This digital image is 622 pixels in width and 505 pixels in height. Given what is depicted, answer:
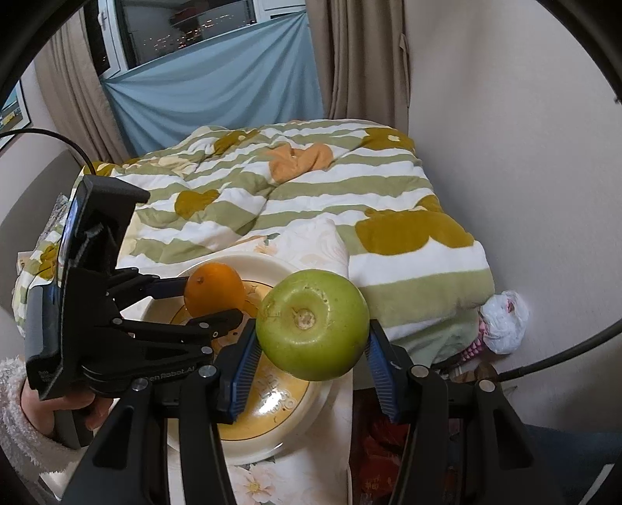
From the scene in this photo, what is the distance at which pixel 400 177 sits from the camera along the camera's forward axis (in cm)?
61.5

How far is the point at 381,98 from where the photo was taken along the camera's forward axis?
0.98 m

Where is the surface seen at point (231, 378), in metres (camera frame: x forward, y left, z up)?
(0.071, 0.027, -0.038)

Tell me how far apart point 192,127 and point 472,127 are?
145.4cm

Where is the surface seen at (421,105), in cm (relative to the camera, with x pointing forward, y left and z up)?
(77.0, -47.2, 68.9)

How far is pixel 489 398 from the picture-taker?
52mm

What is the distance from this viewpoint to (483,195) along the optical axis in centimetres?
54.9

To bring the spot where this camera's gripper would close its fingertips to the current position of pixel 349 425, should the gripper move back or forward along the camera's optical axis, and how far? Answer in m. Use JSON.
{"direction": "forward", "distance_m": 0.023}

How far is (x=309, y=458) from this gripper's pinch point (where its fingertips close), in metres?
0.12

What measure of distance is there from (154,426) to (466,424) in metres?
0.10

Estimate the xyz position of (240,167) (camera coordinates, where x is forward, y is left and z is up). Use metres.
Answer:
(0.750, 0.246, 0.339)

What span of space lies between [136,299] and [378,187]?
0.61m

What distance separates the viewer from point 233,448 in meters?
0.14

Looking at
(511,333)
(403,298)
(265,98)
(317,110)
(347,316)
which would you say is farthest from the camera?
(317,110)

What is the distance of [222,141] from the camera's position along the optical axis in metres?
0.91

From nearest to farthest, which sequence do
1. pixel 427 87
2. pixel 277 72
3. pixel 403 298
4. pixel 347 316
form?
pixel 347 316 < pixel 403 298 < pixel 427 87 < pixel 277 72

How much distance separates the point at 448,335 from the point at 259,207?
558mm

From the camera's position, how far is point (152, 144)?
3.861 ft

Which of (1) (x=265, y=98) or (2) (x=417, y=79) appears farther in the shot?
(1) (x=265, y=98)

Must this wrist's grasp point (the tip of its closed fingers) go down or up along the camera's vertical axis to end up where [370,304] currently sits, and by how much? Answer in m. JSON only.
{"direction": "down", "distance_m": 0.026}

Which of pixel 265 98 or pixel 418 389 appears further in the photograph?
pixel 265 98

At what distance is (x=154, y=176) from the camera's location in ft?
2.45

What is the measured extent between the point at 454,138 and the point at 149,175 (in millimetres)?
1147

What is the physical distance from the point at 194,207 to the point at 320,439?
0.66 metres

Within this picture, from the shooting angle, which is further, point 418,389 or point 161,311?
point 161,311

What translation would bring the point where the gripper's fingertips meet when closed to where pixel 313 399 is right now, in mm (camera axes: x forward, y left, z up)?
(21, 0, -58)

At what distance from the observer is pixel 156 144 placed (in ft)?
3.90
